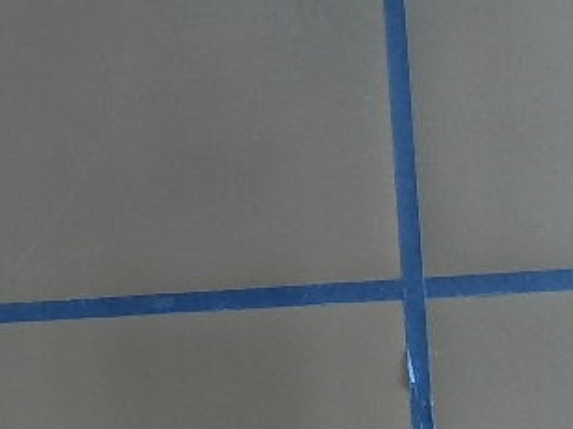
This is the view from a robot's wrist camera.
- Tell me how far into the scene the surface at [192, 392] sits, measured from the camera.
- Depth: 0.412 m.
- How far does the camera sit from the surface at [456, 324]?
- Estimated at 0.407 m.
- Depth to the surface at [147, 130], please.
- I'd say 0.436 m.
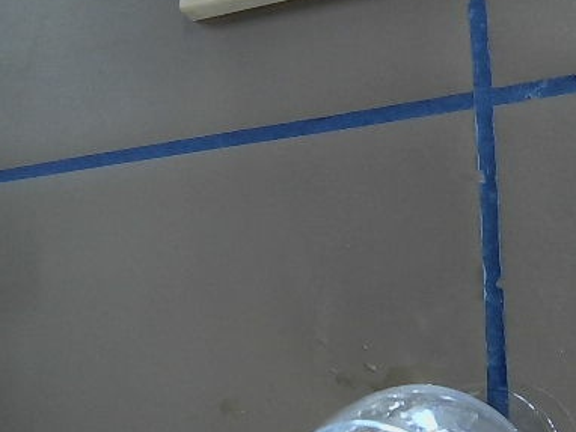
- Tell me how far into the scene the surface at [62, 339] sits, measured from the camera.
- Depth: 0.480 m.
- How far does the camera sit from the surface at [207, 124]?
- Estimated at 0.462 m.
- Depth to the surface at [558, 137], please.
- I'd say 0.365 m.
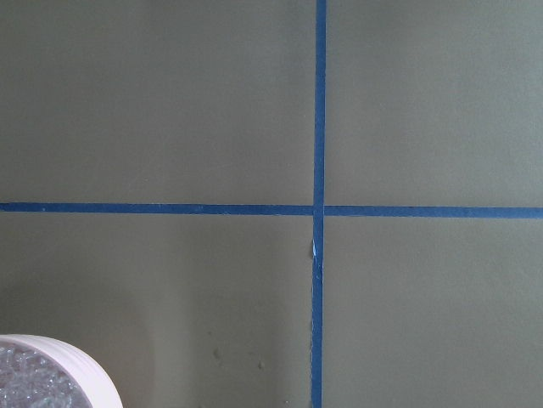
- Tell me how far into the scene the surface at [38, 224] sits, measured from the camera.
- Depth: 0.415 m.
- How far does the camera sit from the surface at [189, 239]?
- Estimated at 0.398 m.
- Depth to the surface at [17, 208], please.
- I'd say 0.420 m.
